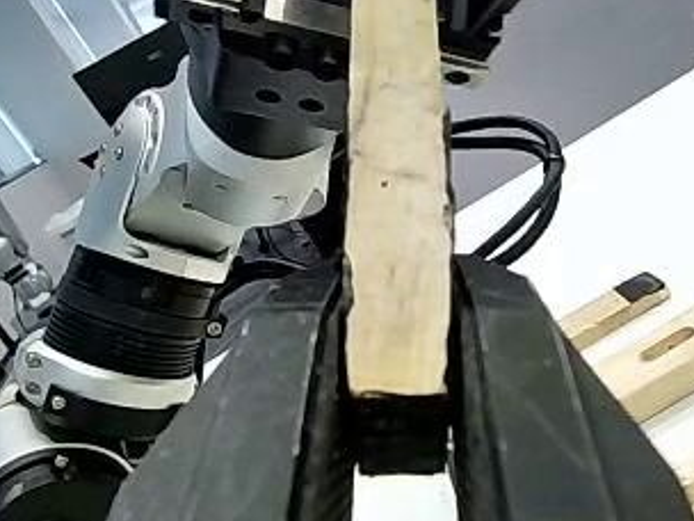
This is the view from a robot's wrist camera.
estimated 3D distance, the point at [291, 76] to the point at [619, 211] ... 17 inches
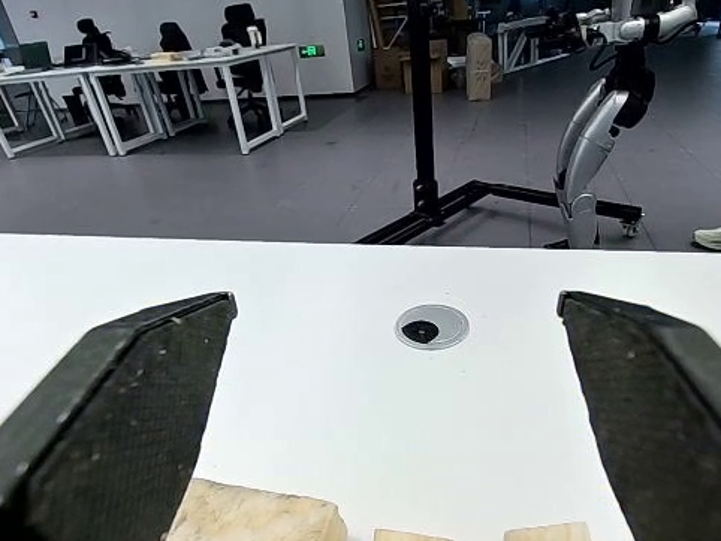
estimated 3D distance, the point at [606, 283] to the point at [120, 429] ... 15 inches
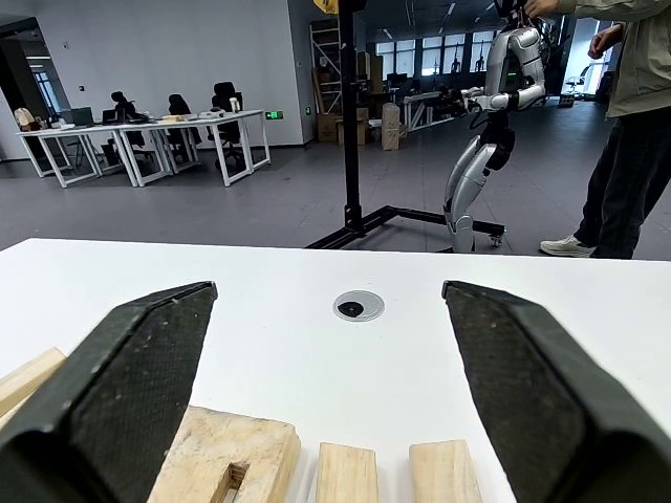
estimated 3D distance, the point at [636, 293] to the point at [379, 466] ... 13 inches
